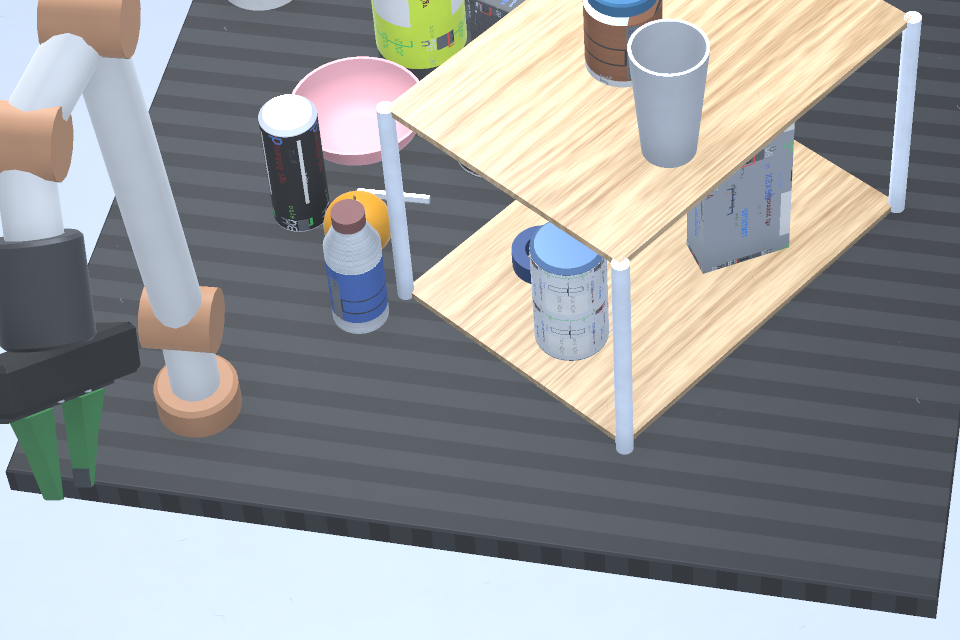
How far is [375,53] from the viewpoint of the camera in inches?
106.79

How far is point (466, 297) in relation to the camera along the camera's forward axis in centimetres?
249.2

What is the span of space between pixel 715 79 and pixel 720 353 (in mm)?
255

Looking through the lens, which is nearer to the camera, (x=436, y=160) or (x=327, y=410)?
(x=327, y=410)

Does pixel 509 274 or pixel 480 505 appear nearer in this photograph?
pixel 480 505

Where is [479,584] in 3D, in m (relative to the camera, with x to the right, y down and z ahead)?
(-0.001, 0.329, 3.443)

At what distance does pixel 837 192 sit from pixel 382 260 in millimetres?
435

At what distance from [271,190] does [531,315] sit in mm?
271

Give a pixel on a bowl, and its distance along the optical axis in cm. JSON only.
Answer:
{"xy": [354, 106], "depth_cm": 265.8}

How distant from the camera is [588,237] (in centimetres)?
221.9

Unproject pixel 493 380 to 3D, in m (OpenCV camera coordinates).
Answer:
(0.012, 0.053, 2.436)

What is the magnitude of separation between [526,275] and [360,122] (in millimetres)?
265

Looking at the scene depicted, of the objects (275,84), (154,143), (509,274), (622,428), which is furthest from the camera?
(275,84)

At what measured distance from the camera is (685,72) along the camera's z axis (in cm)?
217.2

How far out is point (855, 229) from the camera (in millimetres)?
2519

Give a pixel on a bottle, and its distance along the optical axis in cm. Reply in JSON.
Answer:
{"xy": [355, 270], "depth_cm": 241.5}

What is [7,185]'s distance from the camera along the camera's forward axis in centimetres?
198.2

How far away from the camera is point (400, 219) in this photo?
7.946 feet

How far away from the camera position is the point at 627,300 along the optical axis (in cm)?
222.4
